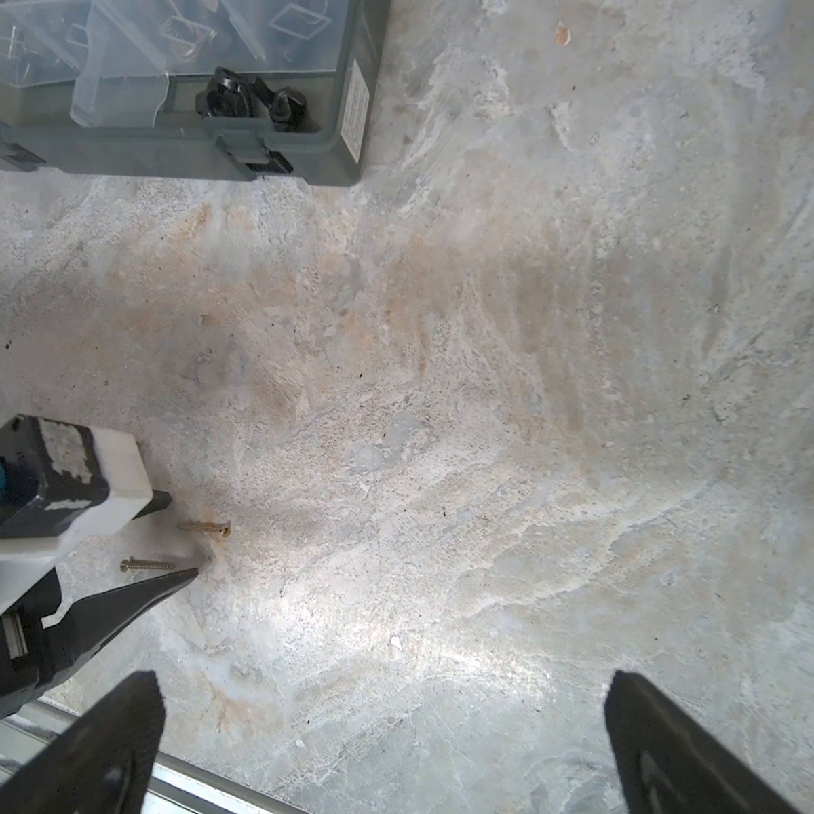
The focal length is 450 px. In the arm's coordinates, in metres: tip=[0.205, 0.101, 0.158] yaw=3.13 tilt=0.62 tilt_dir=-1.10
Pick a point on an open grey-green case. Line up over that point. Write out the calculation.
Open grey-green case: at (146, 152)
Where the gripper would land: (467, 562)
Gap right in the image ≈ -0.175 m
Gap up in the image ≈ 0.218 m
Image right, in the arm's axes = (cos(yaw), sin(yaw)) = (cos(3.13), sin(3.13)) = (-1.000, 0.012)
Image up, in the arm's axes = (-sin(yaw), cos(yaw)) = (-0.012, -1.000)
Move = gap right × image right + gap up × image up = -0.175 × (-1.000, 0.012) + 0.218 × (-0.012, -1.000) = (0.172, -0.220) m
Target = tip + move = (0.205, 0.101) + (0.172, -0.220) = (0.377, -0.119) m
Distance to move = √(0.172² + (-0.220)²) = 0.279 m
Lined up to begin with (within 0.02 m)? 0.279 ≥ 0.02, so no
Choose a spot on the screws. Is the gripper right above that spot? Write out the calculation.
Screws: at (146, 564)
Where the gripper would land: (467, 562)
Gap right in the image ≈ -0.206 m
Gap up in the image ≈ -0.010 m
Image right, in the arm's axes = (cos(yaw), sin(yaw)) = (cos(3.13), sin(3.13)) = (-1.000, 0.012)
Image up, in the arm's axes = (-sin(yaw), cos(yaw)) = (-0.012, -1.000)
Move = gap right × image right + gap up × image up = -0.206 × (-1.000, 0.012) + (-0.010) × (-0.012, -1.000) = (0.206, 0.008) m
Target = tip + move = (0.205, 0.101) + (0.206, 0.008) = (0.411, 0.109) m
Distance to move = √(0.206² + 0.008²) = 0.206 m
Lined up (within 0.02 m)? 0.206 ≥ 0.02, so no
